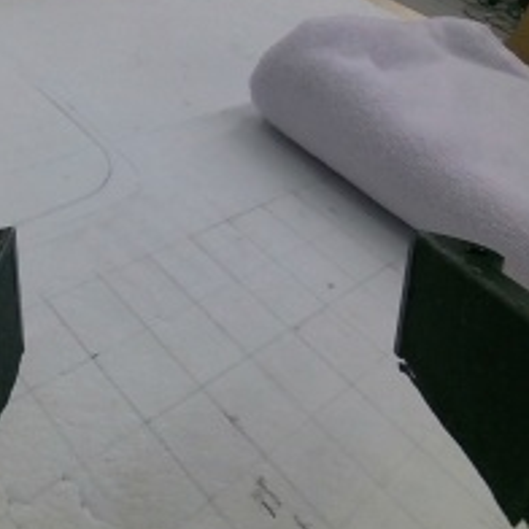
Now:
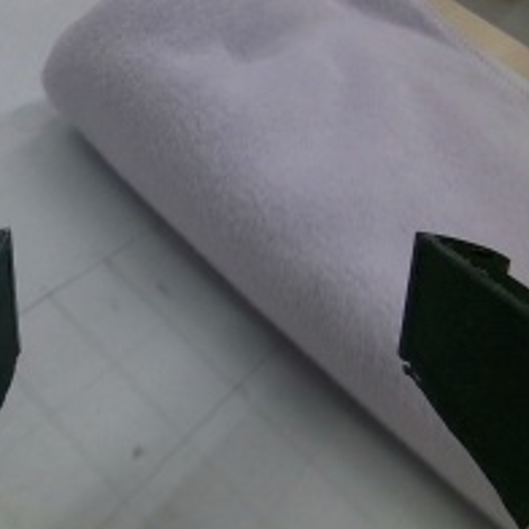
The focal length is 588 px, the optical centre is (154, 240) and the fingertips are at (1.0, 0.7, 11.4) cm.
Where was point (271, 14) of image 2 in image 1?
[399, 46]
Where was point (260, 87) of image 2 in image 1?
[398, 83]
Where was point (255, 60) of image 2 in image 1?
[390, 70]
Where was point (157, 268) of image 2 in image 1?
[329, 199]
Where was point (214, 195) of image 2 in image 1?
[375, 133]
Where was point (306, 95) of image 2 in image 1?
[428, 90]
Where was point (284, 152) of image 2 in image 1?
[421, 114]
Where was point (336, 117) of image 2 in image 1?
[449, 104]
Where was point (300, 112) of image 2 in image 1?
[426, 96]
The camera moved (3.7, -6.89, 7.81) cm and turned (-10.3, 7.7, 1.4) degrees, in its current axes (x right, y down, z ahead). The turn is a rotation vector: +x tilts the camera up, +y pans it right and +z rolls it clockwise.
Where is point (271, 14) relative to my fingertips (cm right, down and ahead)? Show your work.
In image 1: (399, 46)
Lens distortion: small
With the camera's turn undone = (399, 46) rotated by (10.3, -7.7, -1.4) degrees = (320, -73)
Parallax in y = -73 - 14 = -87 px
Pixels from centre = -73 - 240 = -313 px
Depth = (focal length * move down - pixels from centre * move ahead) / parallax = (588 * (-6.89) - (-313) * 7.81) / (-87) = (-4051.32 - (-2444.53)) / (-87) = -1606.79 / (-87) = 18.5 cm
Right of the camera = (x - centre x) * depth / focal length = (271 - 154) * 18.5 / 588 = 3.7 cm
Down from the camera = (y - centre y) * depth / focal length = (14 - 240) * 18.5 / 588 = -7.1 cm
From the fingertips = (right, down, depth) - fingertips = (3.7, -7.1, 18.5) - (1.0, 0.7, 11.4) = (2.7, -7.8, 7.1) cm
Between the fingers? no
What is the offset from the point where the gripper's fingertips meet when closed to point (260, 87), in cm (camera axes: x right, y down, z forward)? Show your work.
In image 1: (398, 83)
Lens distortion: small
With the camera's turn undone = (398, 83) rotated by (10.3, -7.7, -1.4) degrees = (317, -32)
Parallax in y = -32 - 87 = -119 px
Pixels from centre = -32 - 240 = -272 px
Depth = (focal length * move down - pixels from centre * move ahead) / parallax = (588 * (-6.89) - (-272) * 7.81) / (-119) = (-4051.32 - (-2124.32)) / (-119) = -1927 / (-119) = 16.2 cm
Right of the camera = (x - centre x) * depth / focal length = (260 - 154) * 16.2 / 588 = 2.9 cm
Down from the camera = (y - centre y) * depth / focal length = (87 - 240) * 16.2 / 588 = -4.2 cm
From the fingertips = (right, down, depth) - fingertips = (2.9, -4.2, 16.2) - (1.0, 0.7, 11.4) = (1.9, -4.9, 4.8) cm
Between the fingers? no
